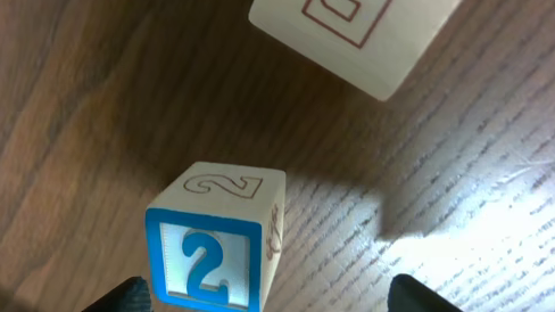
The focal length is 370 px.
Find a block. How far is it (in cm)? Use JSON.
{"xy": [214, 216], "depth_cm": 8.3}
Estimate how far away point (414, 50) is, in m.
0.061
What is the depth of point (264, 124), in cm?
10.5
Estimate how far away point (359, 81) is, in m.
0.067
